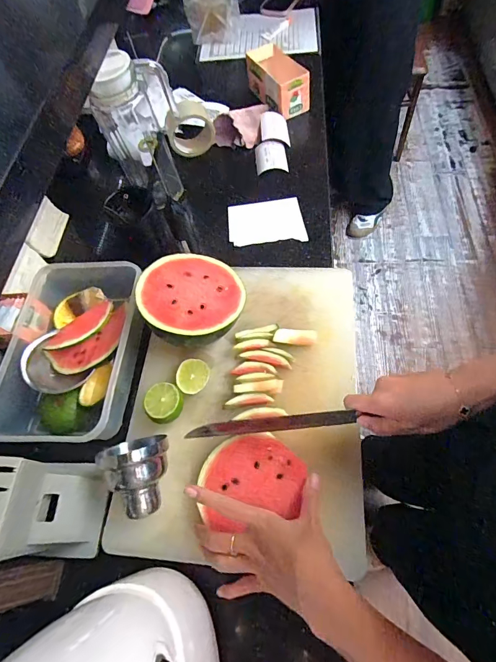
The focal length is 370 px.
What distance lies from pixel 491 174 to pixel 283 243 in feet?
5.672

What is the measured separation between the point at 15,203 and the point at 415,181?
5.725 feet

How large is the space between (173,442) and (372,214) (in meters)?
1.472

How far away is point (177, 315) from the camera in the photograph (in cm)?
46.8

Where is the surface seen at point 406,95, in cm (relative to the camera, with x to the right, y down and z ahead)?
(72.4, -107.4, 160.1)

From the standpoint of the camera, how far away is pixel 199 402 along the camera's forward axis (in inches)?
20.18

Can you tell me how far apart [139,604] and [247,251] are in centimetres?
47.6

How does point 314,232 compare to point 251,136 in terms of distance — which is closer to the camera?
point 314,232

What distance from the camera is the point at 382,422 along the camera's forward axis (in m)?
0.408

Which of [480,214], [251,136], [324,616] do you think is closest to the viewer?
[324,616]

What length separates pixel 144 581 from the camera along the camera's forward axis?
42.5 cm

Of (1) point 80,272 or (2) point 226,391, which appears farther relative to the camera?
(1) point 80,272

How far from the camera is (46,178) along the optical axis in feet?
2.502

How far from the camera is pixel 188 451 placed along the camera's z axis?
493 millimetres

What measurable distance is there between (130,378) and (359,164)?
1.618m

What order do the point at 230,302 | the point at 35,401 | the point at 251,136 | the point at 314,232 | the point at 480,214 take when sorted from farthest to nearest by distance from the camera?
the point at 480,214, the point at 251,136, the point at 314,232, the point at 35,401, the point at 230,302

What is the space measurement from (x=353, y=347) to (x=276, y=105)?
0.557 metres

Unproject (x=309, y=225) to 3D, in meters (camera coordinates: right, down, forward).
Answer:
(0.109, -0.189, 0.643)

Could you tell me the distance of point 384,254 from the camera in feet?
5.300

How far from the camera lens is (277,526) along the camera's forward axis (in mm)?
377

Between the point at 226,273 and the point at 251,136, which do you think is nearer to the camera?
the point at 226,273

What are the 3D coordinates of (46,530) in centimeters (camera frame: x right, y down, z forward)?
(-20.2, 19.8, 39.7)

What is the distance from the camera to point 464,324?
141.2 centimetres
